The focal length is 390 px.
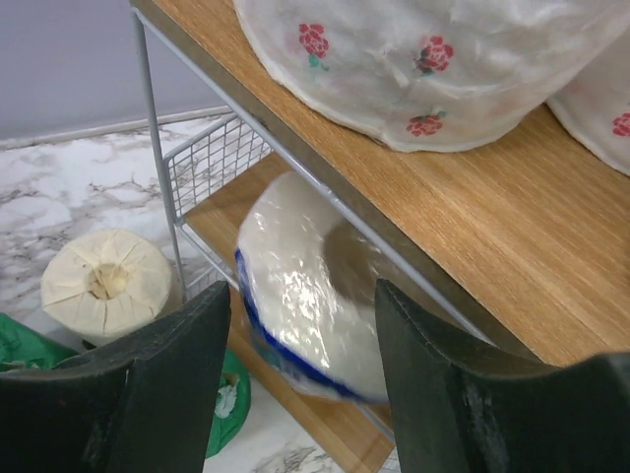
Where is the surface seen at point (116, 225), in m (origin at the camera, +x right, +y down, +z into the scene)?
(-0.266, -0.018, 0.508)

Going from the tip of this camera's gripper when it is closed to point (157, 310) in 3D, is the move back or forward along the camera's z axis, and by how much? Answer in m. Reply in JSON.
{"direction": "forward", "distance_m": 0.218}

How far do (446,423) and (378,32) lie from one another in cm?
8.0

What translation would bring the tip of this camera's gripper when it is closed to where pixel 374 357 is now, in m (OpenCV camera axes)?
(0.030, 0.029, 0.010)

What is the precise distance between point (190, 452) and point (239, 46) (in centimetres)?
11.5

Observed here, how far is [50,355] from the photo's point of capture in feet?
1.094

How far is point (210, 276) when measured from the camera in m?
0.483

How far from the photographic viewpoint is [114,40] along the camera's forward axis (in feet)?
1.543

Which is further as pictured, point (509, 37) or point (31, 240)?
point (31, 240)

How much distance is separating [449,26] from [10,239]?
0.565 meters

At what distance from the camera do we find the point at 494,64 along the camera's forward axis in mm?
87

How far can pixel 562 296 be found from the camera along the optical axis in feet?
0.351

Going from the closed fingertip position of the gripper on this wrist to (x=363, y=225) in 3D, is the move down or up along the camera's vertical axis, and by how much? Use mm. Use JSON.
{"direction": "up", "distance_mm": 24}

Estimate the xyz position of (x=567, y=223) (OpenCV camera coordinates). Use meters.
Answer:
(0.078, -0.005, 0.119)

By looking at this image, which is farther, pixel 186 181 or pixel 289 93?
pixel 186 181

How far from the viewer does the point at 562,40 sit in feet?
0.276

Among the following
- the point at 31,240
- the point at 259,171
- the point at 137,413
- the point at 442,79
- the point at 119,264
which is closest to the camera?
the point at 137,413

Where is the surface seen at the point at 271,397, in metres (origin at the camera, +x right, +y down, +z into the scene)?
(-0.056, 0.191, 0.464)

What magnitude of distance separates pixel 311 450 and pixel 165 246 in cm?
31.2

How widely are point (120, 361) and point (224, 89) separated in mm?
83

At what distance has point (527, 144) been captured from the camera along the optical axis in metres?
0.130

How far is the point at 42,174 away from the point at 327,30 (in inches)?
22.18

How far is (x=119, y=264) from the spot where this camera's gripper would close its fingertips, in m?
0.300

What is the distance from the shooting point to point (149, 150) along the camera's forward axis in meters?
0.563

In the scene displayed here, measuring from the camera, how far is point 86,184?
521mm

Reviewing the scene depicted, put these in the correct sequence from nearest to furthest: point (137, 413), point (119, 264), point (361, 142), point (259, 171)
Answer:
1. point (137, 413)
2. point (361, 142)
3. point (259, 171)
4. point (119, 264)

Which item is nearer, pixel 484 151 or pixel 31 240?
pixel 484 151
